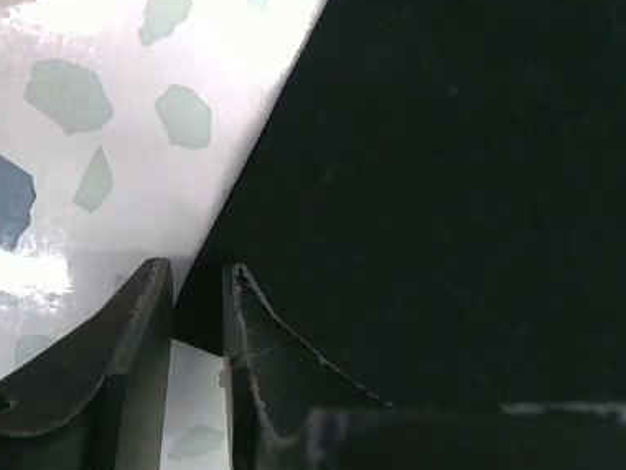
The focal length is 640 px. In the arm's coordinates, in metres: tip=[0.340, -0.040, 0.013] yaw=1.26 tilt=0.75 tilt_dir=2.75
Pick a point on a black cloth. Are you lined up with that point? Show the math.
Black cloth: pixel (490, 200)
Where the gripper would land if lowered vertically: (195, 270)
Error right in the picture ≈ 0.072 m
Error up in the picture ≈ 0.017 m
Picture right, in the arm's axes = (cos(yaw), sin(yaw)) = (cos(1.26), sin(1.26)) = (0.306, 0.952)
Picture up, in the arm's axes = (-sin(yaw), cos(yaw)) = (-0.952, 0.306)
Move = error right × picture right + error up × picture up = 0.072 × (0.306, 0.952) + 0.017 × (-0.952, 0.306) = (0.006, 0.074) m
Target = tip + move = (0.340, -0.040) + (0.006, 0.074) = (0.346, 0.034) m
Length of the move = √(0.006² + 0.074²) = 0.074 m
Lined up (within 0.02 m)? 0.074 ≥ 0.02, so no
